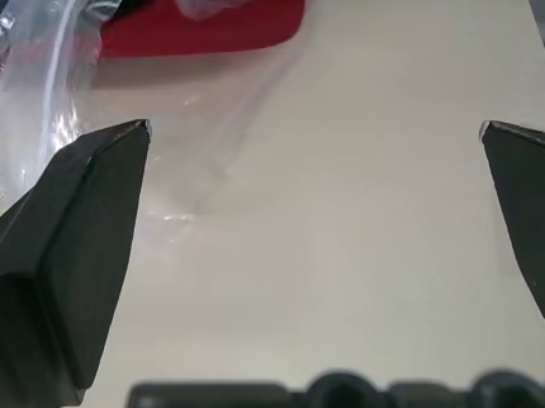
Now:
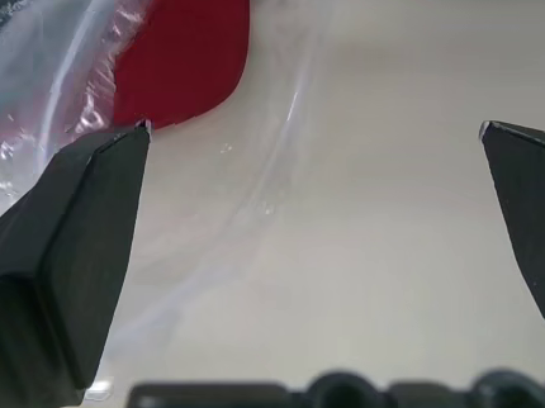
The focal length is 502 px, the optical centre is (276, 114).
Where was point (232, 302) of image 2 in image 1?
[185, 178]
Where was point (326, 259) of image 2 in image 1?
[271, 147]
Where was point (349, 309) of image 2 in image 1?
[288, 190]
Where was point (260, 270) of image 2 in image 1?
[212, 153]
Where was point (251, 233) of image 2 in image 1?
[206, 122]
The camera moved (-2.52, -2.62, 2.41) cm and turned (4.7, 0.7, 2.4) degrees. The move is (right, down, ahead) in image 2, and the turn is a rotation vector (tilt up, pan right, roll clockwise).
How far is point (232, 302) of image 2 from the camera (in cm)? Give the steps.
Same point in image 1: (185, 178)
Lens distortion: small
With the camera's turn undone = (185, 178) rotated by (-4.7, -0.7, -2.4) degrees = (181, 225)
Parallax in y = 225 - 302 = -77 px
Pixels from centre = 225 - 114 = 111 px
Depth = (focal length · move down - pixels from centre · move ahead) / parallax = (502 · (-2.62) - 111 · 2.41) / (-77) = (-1315.24 - 267.51) / (-77) = -1582.75 / (-77) = 20.6 cm
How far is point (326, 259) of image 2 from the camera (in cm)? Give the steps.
Same point in image 1: (271, 147)
Lens distortion: small
With the camera's turn undone = (271, 147) rotated by (-4.7, -0.7, -2.4) degrees = (267, 189)
Parallax in y = 189 - 259 = -70 px
Pixels from centre = 189 - 114 = 75 px
Depth = (focal length · move down - pixels from centre · move ahead) / parallax = (502 · (-2.62) - 75 · 2.41) / (-70) = (-1315.24 - 180.75) / (-70) = -1495.99 / (-70) = 21.4 cm
